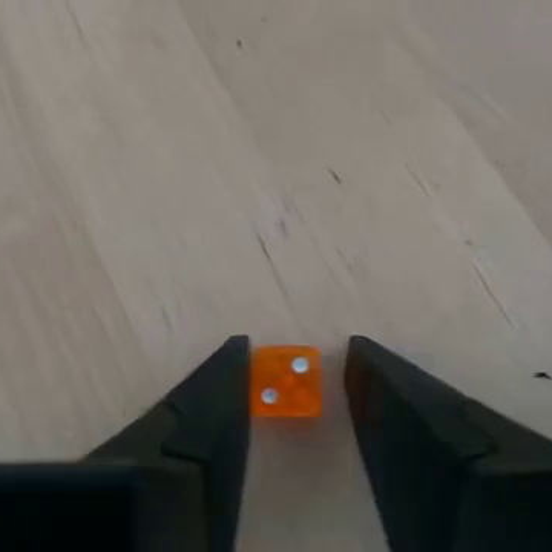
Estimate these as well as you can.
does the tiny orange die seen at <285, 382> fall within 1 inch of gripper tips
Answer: yes
